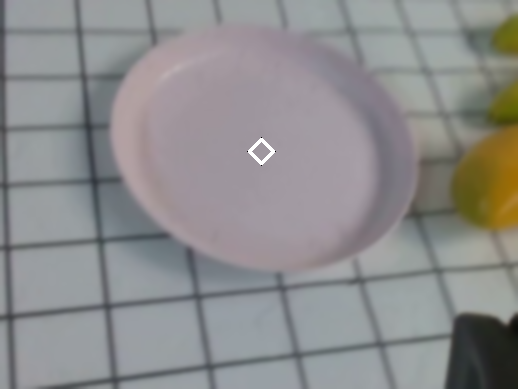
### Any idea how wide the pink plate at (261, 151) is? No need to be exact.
186 millimeters.

